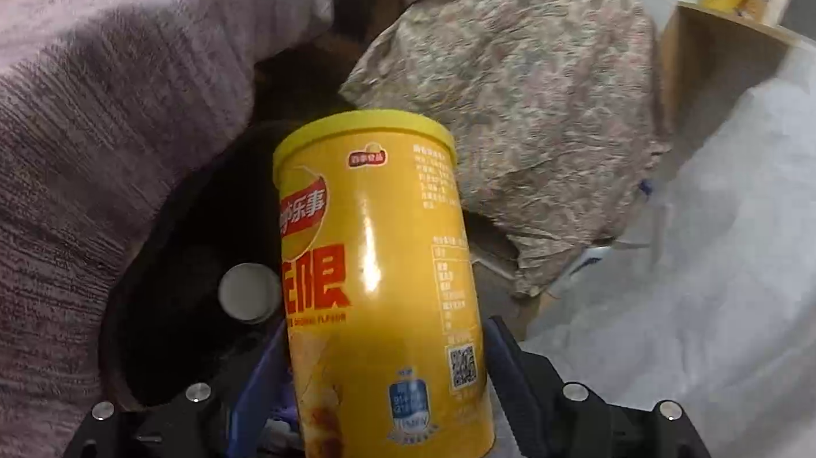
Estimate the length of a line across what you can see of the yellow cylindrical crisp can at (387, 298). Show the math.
Real size: about 5.8 cm
Edge pixels: (284, 312), (475, 287)
Size in pixels = sqrt((475 - 284)^2 + (312 - 287)^2) = 193 px
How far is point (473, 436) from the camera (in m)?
0.09
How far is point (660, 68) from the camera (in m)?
0.44
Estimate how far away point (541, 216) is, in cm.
67.3
